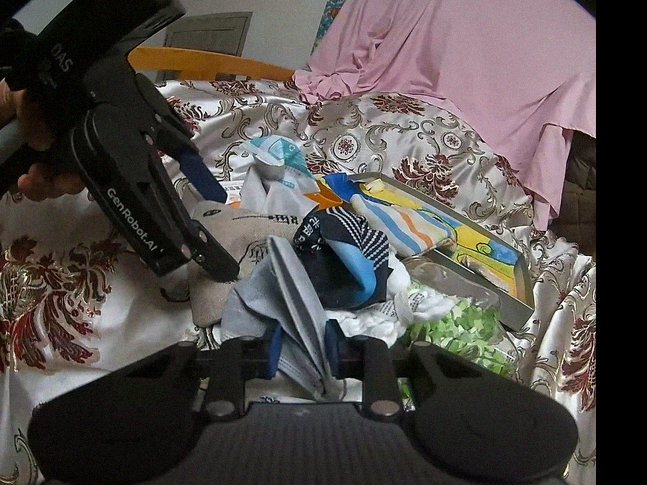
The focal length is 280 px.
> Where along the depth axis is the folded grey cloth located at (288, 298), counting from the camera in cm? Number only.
13.7
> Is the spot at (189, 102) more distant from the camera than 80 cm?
no
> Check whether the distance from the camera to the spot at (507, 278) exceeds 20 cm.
yes
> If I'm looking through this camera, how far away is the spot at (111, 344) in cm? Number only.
15.9
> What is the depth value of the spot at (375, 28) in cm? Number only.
95.3
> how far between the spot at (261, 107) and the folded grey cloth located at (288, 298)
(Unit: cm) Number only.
43.5
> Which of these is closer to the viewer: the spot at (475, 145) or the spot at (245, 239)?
spot at (245, 239)
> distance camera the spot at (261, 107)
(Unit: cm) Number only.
47.0
